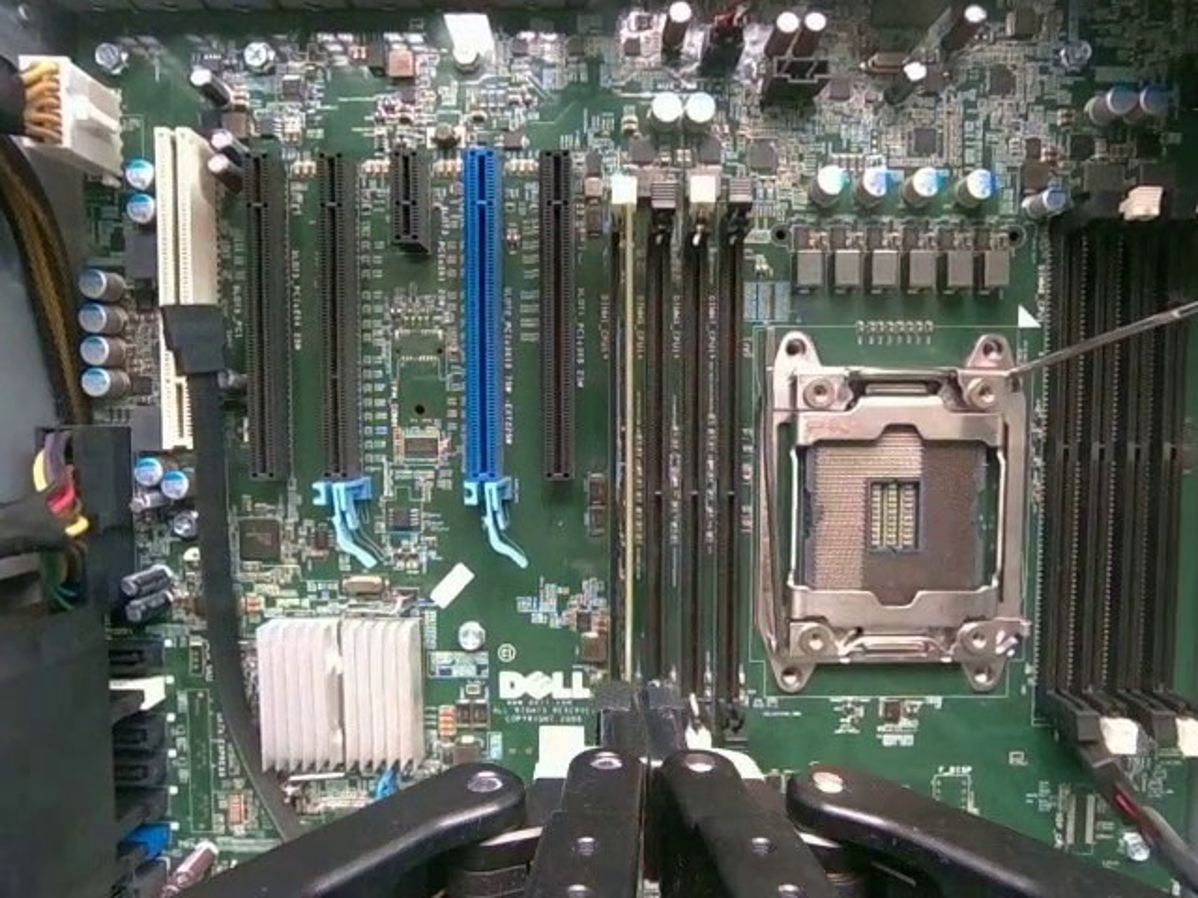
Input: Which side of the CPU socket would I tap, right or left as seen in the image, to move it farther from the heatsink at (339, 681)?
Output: left
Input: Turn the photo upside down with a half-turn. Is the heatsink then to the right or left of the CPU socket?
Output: right
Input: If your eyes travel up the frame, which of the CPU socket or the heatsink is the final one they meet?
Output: the CPU socket
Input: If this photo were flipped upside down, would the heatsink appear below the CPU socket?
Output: no
